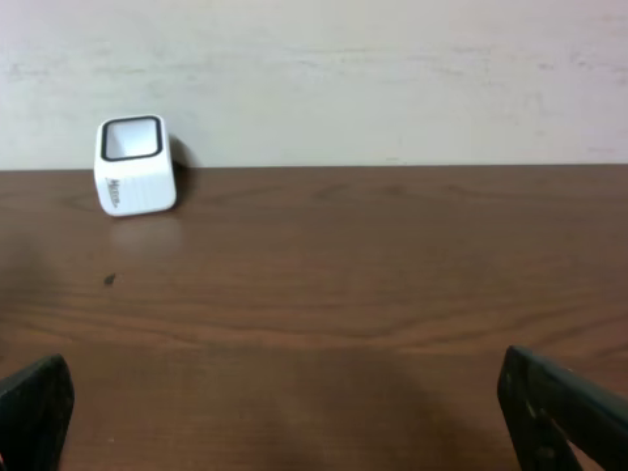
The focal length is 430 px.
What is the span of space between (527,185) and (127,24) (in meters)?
0.532

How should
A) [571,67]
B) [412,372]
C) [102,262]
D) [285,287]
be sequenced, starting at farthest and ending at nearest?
1. [571,67]
2. [102,262]
3. [285,287]
4. [412,372]

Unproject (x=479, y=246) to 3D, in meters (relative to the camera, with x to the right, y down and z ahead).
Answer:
(0.160, 0.011, 0.428)

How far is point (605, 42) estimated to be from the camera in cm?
50.9

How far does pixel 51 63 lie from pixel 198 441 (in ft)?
1.723

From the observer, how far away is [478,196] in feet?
1.697

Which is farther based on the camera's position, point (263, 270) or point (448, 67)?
point (448, 67)

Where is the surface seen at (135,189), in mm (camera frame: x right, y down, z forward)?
(-201, -52, 462)

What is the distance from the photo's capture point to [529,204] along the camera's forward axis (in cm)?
50.1

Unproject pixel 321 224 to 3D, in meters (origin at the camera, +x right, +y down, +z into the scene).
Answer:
(0.007, -0.012, 0.466)

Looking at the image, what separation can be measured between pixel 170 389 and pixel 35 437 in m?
0.219

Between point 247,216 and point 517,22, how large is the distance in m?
0.377

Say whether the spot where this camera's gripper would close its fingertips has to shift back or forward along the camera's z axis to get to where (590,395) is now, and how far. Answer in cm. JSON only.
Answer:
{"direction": "back", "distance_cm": 1.9}

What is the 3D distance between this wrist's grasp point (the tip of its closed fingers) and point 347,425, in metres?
0.189

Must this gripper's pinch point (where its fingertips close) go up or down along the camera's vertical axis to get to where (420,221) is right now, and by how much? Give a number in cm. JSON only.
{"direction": "up", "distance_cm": 4.9}

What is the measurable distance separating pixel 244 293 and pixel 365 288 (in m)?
0.106

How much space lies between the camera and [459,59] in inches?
20.47

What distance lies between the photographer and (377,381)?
0.290 m

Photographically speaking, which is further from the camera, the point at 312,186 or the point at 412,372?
the point at 312,186

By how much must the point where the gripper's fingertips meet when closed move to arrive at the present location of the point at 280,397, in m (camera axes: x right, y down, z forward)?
(-0.014, 0.072, 0.184)

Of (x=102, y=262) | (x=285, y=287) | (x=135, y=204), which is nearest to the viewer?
(x=285, y=287)

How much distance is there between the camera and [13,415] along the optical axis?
7.1 cm

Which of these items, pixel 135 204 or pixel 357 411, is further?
pixel 135 204

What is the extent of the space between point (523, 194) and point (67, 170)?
2.032 feet

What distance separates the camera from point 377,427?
262 millimetres

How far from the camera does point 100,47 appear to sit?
1.694ft

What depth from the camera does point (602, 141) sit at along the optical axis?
57.3cm
